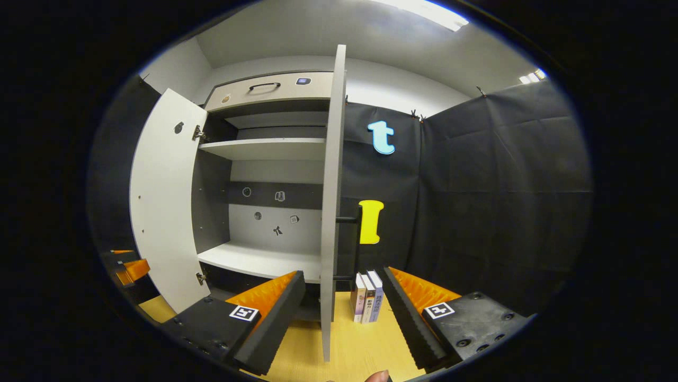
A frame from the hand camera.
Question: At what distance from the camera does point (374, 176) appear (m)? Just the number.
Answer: 1.084

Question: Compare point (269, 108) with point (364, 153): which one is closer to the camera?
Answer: point (269, 108)

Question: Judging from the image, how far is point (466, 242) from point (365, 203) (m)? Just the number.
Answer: 0.679

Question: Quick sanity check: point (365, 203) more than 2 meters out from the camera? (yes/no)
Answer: no

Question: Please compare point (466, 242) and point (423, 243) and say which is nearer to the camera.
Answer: point (466, 242)

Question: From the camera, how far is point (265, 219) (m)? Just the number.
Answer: 0.731

